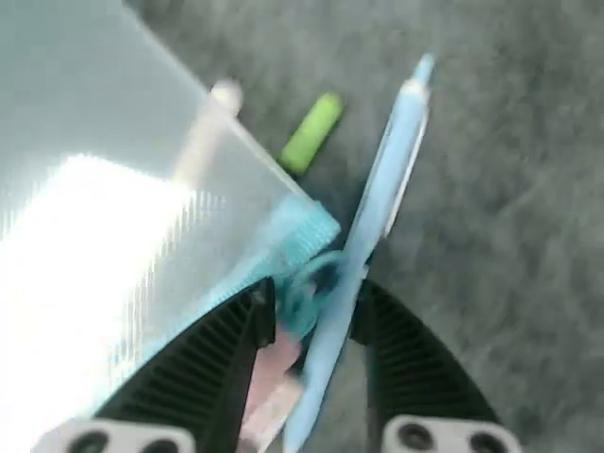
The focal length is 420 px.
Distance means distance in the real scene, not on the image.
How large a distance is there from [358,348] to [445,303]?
37 mm

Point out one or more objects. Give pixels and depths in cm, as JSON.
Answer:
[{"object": "blue pen", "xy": [377, 189], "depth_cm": 14.7}, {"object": "green marker", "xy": [311, 132], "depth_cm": 14.3}, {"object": "white pen", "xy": [209, 127], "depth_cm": 14.4}]

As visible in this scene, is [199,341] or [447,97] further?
[447,97]

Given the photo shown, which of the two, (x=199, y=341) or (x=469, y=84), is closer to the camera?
(x=199, y=341)

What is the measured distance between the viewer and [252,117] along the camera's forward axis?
0.146 m

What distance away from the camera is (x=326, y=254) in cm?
14.8

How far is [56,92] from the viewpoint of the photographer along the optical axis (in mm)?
139

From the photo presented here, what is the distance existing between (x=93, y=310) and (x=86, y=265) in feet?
0.051

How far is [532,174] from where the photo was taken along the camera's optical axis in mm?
158

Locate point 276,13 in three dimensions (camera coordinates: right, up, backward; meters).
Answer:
(-0.012, 0.072, -0.143)

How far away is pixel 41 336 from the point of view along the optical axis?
0.479ft

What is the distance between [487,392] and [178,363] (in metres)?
0.126

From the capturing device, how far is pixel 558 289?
0.163m

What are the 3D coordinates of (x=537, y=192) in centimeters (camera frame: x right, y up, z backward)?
(8.4, 1.3, -15.8)

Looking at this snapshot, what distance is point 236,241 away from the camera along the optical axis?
5.79 inches

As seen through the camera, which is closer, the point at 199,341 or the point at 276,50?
the point at 199,341

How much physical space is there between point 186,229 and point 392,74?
0.294ft

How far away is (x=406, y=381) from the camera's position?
0.089 meters
